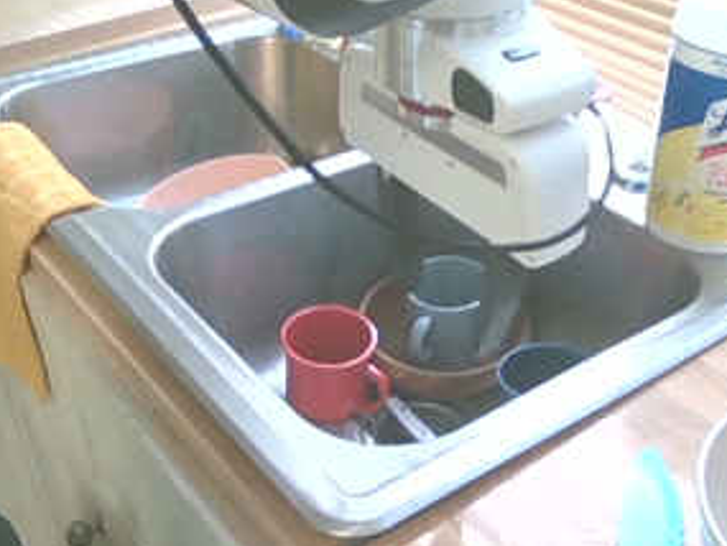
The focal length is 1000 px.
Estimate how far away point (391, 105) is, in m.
0.606
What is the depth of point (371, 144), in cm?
63.8
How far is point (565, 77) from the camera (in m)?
0.505
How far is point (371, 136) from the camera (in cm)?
63.5
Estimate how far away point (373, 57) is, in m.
0.599
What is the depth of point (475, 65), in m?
0.503
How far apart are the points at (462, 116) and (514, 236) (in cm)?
7.1
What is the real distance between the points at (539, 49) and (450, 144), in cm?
7.8
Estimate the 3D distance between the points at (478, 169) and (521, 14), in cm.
8.5
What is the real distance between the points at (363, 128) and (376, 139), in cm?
1.5
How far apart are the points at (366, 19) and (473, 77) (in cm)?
7.7
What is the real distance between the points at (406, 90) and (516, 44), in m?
0.064
